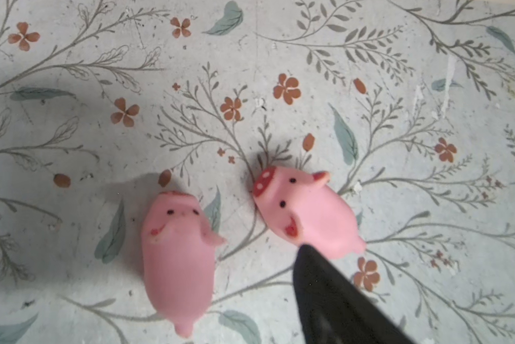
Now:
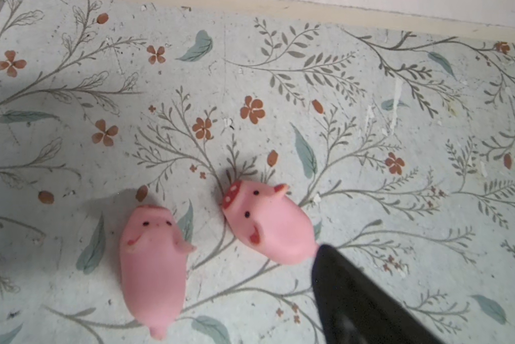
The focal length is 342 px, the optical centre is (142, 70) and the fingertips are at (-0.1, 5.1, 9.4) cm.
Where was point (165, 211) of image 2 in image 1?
[191, 198]
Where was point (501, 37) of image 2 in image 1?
out of view
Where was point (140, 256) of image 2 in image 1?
[164, 248]
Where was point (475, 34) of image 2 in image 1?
out of view
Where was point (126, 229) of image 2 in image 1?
[148, 216]
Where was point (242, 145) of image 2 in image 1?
[275, 127]
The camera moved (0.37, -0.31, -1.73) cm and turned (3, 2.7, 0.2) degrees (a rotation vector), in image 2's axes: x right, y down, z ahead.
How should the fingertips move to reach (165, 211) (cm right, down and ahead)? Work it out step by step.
Same point in image 1: (191, 198)
Lens distortion: small
Without the rotation = (191, 198) rotated by (-3, -2.7, -0.2) degrees = (176, 218)
Disparity in x = 176 - 165 = 11 px
Pixels from centre = 176 - 142 = 34 px
Depth = (focal length * move right - pixels from centre * move ahead) / disparity = (342 * 0.37 - 34 * (-1.73)) / 11 = (126.54 - (-58.82)) / 11 = 185.36 / 11 = 16.9 cm
Right of the camera ≈ 1.1 cm
Down from the camera ≈ 6.5 cm
From the fingertips = (right, down, depth) - fingertips = (1.1, 6.5, 16.9) - (-0.1, 5.1, 9.4) = (1.2, 1.4, 7.5) cm
Between the fingers? no
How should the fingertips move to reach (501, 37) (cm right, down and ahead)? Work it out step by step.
Same point in image 1: out of view, so can't triangulate
Depth by eye ≈ 20.3 cm
Right of the camera = (x - centre x) * depth / focal length = (501 - 142) * 20.3 / 342 = 21.3 cm
Down from the camera = (y - centre y) * depth / focal length = (37 - 70) * 20.3 / 342 = -2.0 cm
From the fingertips = (right, down, depth) - fingertips = (21.3, -2.0, 20.3) - (-0.1, 5.1, 9.4) = (21.4, -7.1, 10.9) cm
Between the fingers? no
